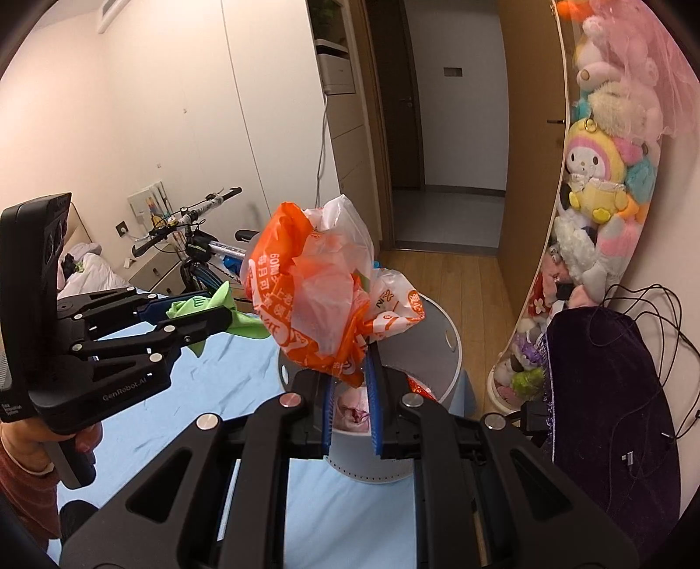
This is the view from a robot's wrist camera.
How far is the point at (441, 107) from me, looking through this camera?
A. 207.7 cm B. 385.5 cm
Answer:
A
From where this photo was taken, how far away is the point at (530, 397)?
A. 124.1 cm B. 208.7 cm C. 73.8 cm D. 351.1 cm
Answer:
C
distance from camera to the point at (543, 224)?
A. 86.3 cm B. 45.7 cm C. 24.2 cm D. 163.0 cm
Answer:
A
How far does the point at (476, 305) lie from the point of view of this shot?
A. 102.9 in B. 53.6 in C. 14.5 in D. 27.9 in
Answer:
B
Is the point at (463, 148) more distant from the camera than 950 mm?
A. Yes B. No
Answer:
A
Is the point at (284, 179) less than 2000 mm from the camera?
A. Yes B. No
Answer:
A
